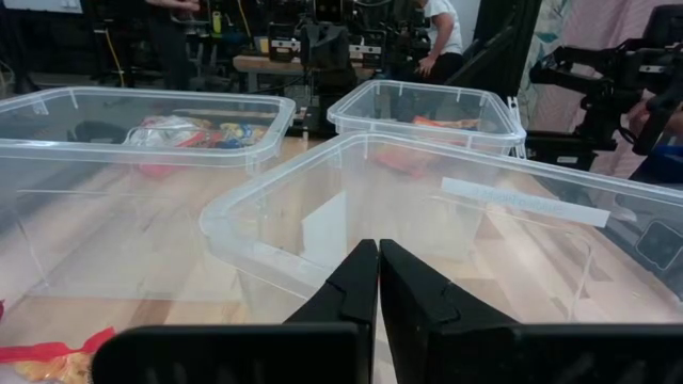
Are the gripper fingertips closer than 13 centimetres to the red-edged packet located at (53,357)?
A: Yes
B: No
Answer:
B
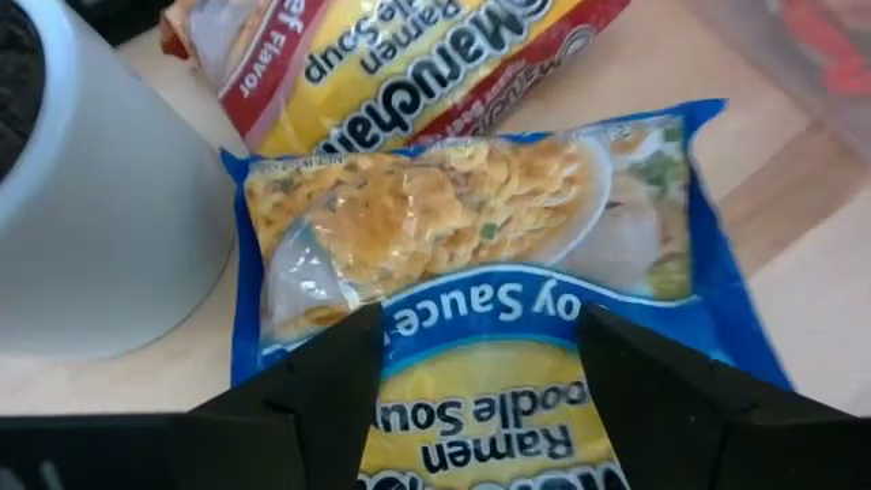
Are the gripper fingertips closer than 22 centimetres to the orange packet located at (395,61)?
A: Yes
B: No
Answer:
A
